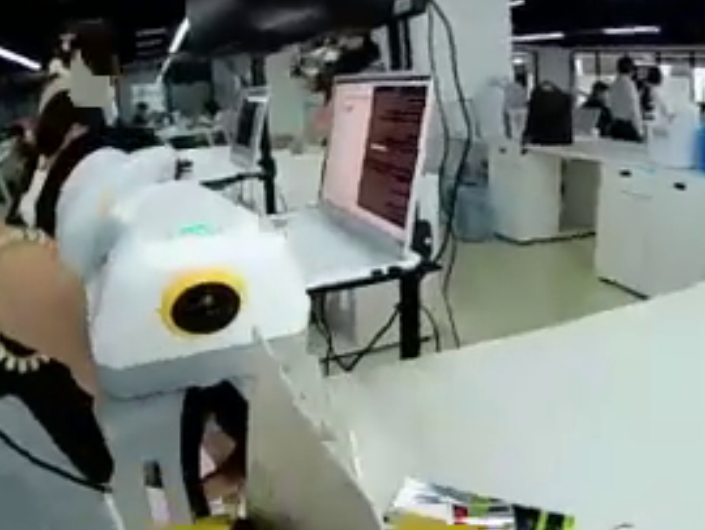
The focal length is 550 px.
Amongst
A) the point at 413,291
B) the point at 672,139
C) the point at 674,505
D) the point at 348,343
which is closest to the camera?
the point at 674,505

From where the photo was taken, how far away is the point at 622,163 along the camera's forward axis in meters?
2.737

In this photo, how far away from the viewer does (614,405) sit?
1.916 ft

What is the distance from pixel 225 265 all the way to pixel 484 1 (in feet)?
16.393

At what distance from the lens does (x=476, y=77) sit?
441.0cm

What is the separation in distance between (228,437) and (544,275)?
320.8cm

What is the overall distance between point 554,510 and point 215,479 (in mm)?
351

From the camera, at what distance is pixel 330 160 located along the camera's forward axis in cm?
94.4

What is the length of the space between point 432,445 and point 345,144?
51.7 centimetres

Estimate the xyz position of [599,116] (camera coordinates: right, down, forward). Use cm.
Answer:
(202.6, -121.1, 406.3)

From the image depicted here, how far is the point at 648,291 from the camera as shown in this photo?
267.4 centimetres

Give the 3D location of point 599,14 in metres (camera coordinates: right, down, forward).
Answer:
(2.583, -2.580, 4.859)

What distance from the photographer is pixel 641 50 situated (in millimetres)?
4893

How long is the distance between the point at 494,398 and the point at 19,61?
19.247 feet

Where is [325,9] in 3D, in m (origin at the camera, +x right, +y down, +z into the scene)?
(-0.031, -0.322, 0.639)

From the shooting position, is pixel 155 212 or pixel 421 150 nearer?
pixel 155 212

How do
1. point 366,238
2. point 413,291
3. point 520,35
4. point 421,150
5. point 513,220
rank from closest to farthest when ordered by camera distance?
point 421,150
point 366,238
point 413,291
point 513,220
point 520,35

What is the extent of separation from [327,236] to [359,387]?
0.260 m

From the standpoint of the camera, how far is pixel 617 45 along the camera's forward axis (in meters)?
4.937

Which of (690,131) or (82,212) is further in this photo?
(690,131)

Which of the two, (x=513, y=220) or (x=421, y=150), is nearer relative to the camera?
(x=421, y=150)

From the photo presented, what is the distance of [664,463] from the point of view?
18.45 inches

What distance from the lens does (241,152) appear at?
5.414ft
